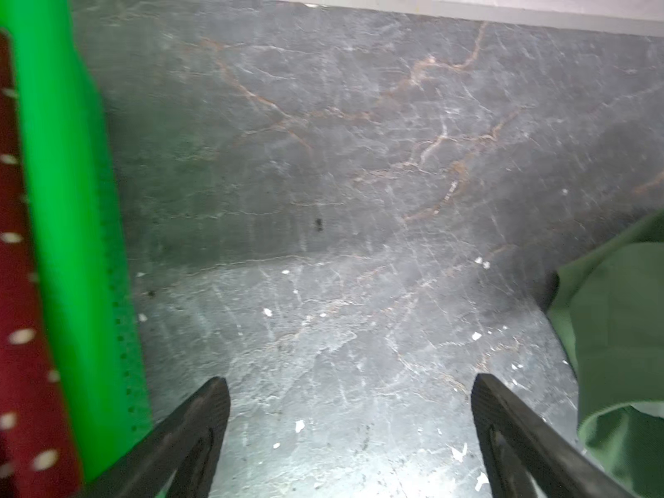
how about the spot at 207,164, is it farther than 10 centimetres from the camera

yes

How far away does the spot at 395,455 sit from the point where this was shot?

18.5 centimetres

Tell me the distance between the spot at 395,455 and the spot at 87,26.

33.8 centimetres

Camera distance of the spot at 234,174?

19.5 centimetres

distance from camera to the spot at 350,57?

21.9 centimetres

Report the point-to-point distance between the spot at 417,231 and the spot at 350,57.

14.2 centimetres

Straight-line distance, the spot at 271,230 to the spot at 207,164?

6.0 centimetres

